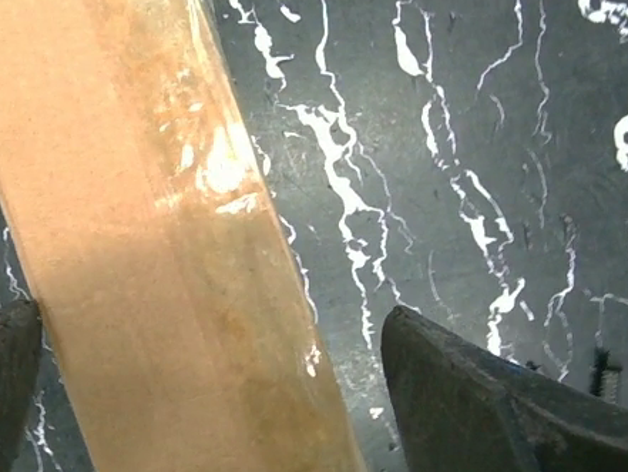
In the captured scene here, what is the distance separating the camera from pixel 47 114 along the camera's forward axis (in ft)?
0.44

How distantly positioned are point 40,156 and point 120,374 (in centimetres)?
5.3

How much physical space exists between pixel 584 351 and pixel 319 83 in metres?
0.20

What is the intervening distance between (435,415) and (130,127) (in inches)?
3.46

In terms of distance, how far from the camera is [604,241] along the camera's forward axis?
1.144 ft

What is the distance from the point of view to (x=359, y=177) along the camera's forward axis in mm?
331

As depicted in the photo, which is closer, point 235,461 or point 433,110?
point 235,461

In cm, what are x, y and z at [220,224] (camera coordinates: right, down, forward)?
(-2.2, -0.3, 13.8)

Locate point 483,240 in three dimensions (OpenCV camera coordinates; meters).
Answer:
(0.087, 0.002, 0.340)

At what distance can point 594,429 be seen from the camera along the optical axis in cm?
8.0

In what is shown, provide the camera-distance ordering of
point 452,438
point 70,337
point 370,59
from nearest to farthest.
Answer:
point 452,438
point 70,337
point 370,59

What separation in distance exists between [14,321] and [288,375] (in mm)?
62

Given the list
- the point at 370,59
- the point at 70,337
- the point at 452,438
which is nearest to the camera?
the point at 452,438

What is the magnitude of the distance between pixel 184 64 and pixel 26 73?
0.119 ft

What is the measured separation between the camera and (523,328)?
0.34 metres

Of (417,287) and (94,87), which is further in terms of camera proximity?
(417,287)

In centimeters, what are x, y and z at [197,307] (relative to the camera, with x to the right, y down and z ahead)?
(-2.7, 1.6, 13.8)

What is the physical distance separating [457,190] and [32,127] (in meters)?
0.25

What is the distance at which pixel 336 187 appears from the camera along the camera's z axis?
1.080 feet

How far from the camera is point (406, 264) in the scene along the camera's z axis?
13.17 inches

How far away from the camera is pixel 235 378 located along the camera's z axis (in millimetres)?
139

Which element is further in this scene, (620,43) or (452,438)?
(620,43)

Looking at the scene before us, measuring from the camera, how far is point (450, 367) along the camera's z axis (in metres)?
0.11
